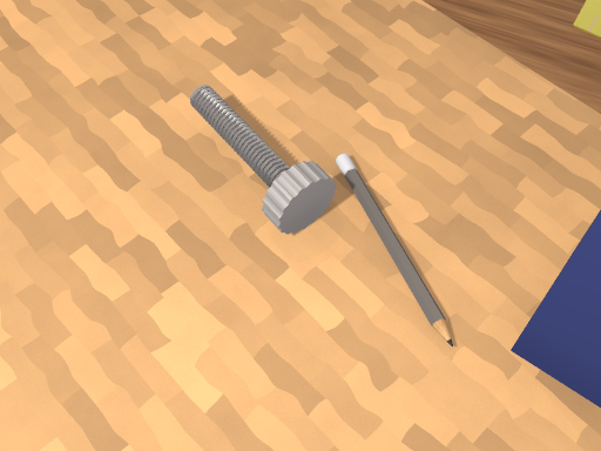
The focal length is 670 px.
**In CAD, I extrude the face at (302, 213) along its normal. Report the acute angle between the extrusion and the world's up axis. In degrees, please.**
90 deg

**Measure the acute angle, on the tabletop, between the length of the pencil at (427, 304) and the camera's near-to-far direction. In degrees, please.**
21 deg

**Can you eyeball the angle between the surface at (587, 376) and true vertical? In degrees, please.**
0 deg

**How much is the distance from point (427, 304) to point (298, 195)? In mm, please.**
83 millimetres

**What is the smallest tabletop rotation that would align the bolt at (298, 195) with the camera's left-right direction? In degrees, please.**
52 deg

